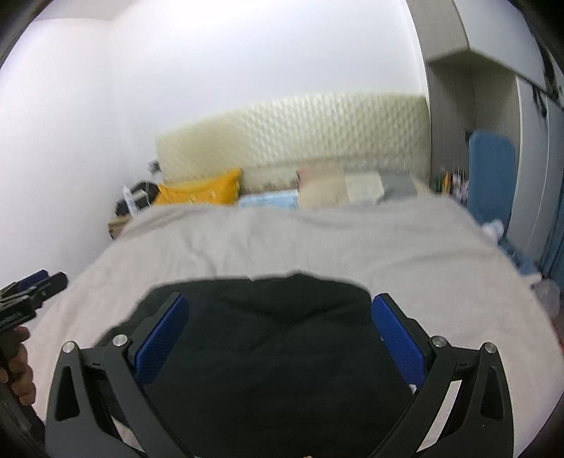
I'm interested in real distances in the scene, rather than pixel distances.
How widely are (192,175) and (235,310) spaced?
4.126 feet

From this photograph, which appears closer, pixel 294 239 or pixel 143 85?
pixel 294 239

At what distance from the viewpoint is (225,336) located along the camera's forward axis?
266 mm

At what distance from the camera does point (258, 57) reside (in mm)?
977

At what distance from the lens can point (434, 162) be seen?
3.318 ft

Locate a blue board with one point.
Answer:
(492, 173)

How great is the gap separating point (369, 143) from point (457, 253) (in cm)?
77.4

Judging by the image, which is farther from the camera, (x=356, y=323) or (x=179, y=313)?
(x=356, y=323)

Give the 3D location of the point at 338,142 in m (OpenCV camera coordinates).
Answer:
(0.317, -0.490, 1.077)

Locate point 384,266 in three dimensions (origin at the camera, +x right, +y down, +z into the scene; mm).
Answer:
(280, 92, 530)

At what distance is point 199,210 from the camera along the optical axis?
1024 mm

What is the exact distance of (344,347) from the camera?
0.829 ft

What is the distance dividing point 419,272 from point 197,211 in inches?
38.15

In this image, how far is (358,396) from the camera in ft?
0.609

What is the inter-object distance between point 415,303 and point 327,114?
100.6cm

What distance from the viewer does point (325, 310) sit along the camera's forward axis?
31.2 cm

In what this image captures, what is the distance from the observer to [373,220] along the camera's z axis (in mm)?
715

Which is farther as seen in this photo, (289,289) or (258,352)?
(289,289)
